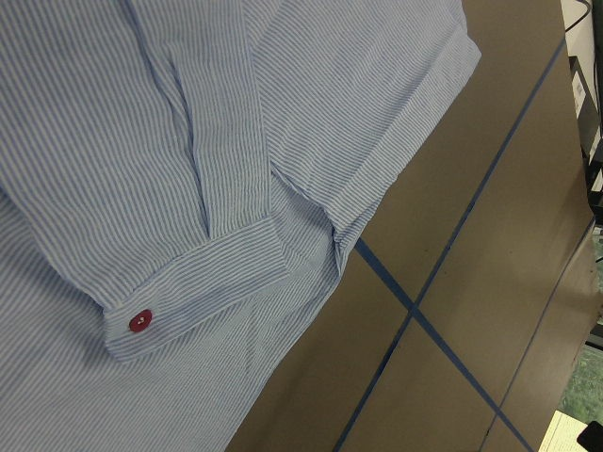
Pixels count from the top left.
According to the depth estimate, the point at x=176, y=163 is 224 millimeters from the camera.
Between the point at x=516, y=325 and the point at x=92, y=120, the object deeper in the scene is the point at x=516, y=325.
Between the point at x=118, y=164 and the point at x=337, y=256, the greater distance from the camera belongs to the point at x=337, y=256.
